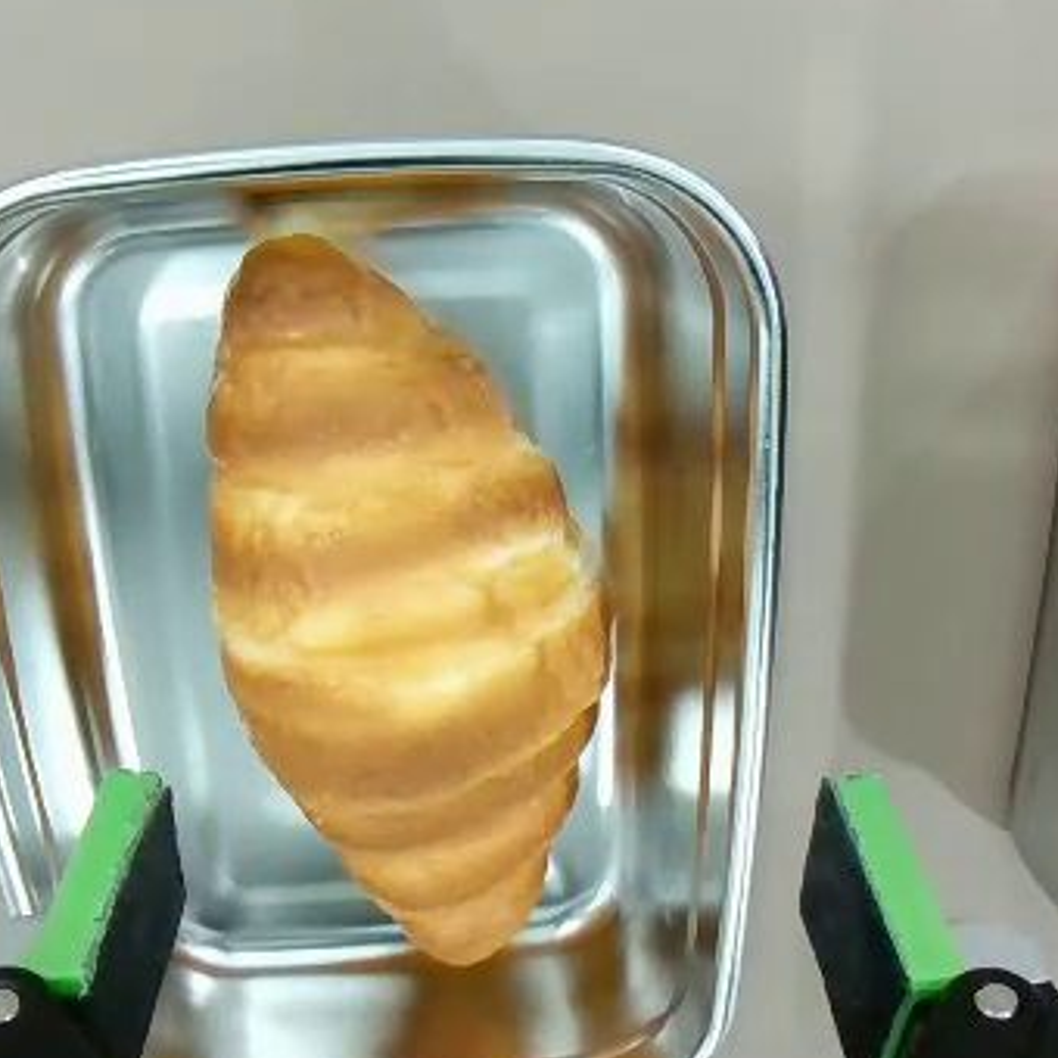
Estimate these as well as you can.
Query: I need the width of the croissant. Use a full sentence.
Result: Measured across, the croissant comes to 65mm.
